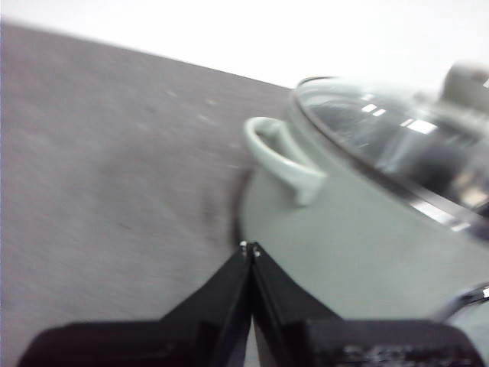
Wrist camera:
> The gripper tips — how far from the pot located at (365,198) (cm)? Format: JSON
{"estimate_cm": 8.6}
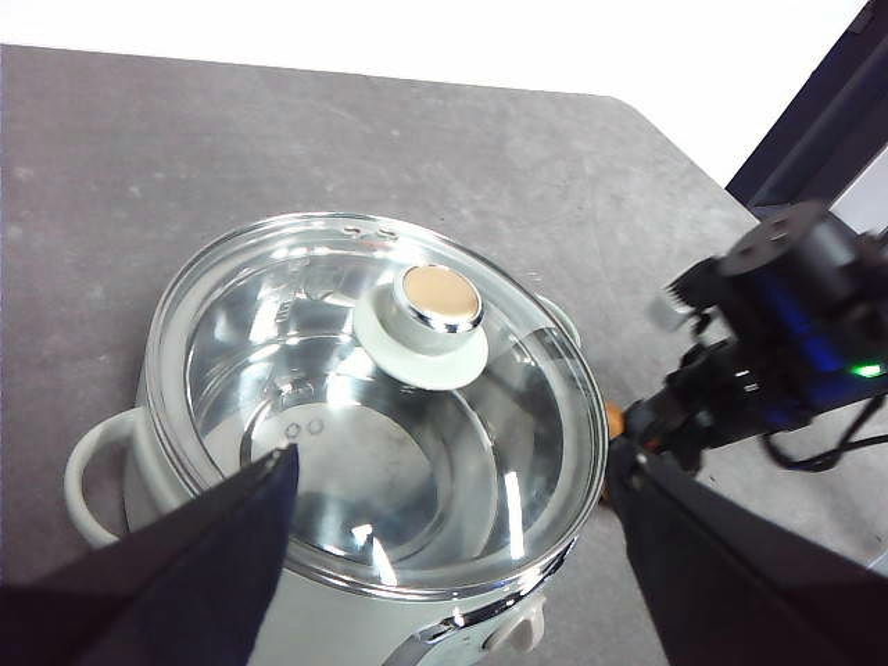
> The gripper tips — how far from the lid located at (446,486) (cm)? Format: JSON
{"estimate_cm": 29.5}
